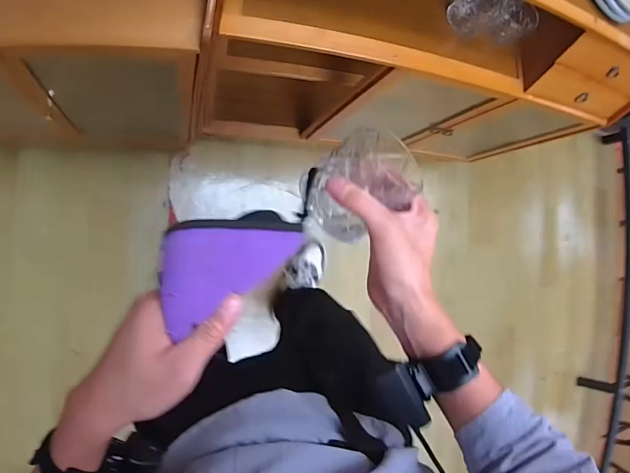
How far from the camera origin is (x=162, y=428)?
0.394m

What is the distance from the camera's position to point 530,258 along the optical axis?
164.3 cm

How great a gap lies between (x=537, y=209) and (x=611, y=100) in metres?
0.942

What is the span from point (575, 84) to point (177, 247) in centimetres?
84.3

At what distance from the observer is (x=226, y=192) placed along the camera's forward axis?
1.296m

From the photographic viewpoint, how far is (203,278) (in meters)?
0.271

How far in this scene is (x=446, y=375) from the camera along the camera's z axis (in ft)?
1.131

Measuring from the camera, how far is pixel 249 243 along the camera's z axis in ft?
0.982

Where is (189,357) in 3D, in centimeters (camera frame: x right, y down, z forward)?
(-7.7, 7.4, 25.7)

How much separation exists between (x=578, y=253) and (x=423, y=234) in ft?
5.757

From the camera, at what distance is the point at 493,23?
0.732m

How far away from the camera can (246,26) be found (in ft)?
2.027

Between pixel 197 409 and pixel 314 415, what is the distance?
0.380 feet

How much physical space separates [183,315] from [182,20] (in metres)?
0.491

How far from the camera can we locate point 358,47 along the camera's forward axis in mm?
663

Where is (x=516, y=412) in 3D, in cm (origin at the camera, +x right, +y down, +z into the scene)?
(17.0, 15.4, 33.3)

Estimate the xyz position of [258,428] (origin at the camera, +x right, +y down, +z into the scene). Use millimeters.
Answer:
(-53, 173, 373)
